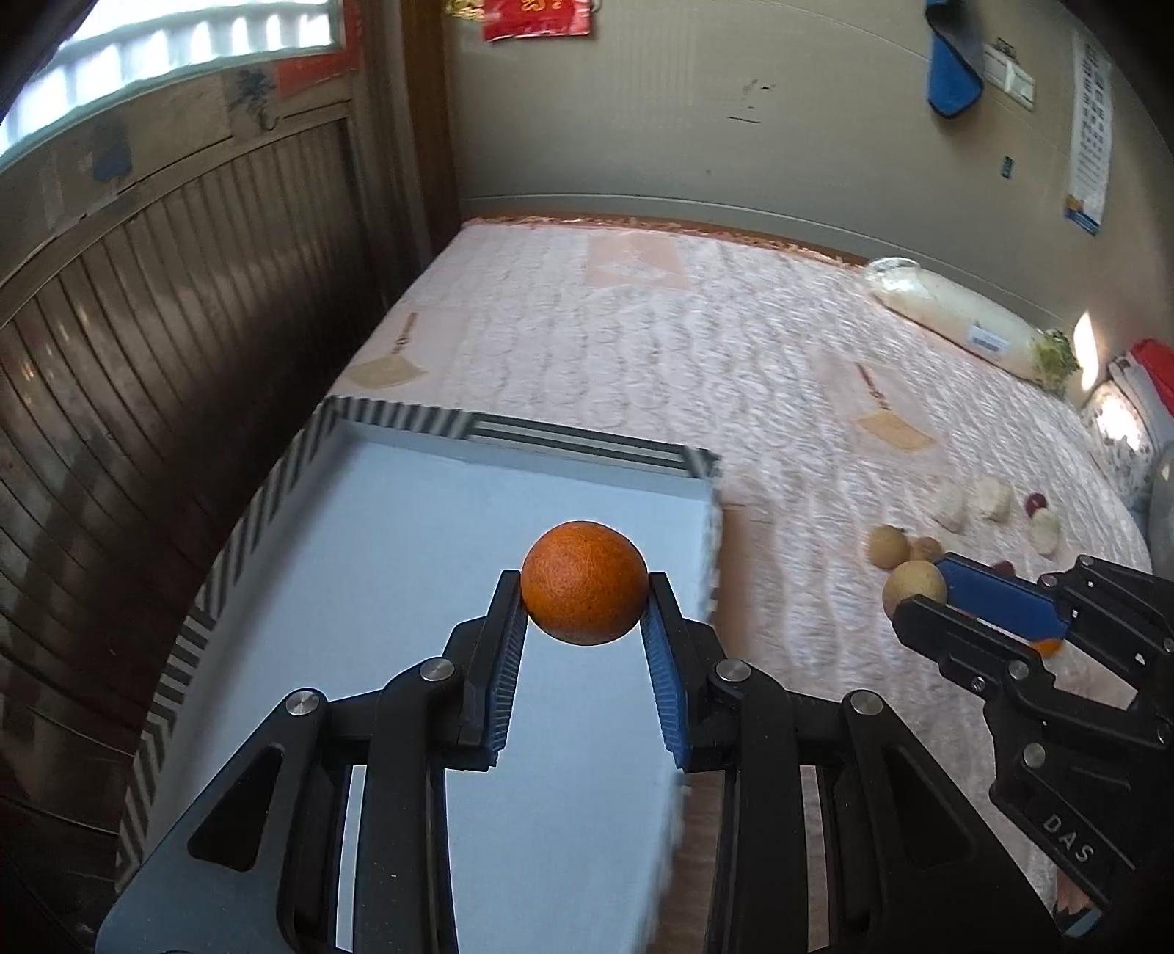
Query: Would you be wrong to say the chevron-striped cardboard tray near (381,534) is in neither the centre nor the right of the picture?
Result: no
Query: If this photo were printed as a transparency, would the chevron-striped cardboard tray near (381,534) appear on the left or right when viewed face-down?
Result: right
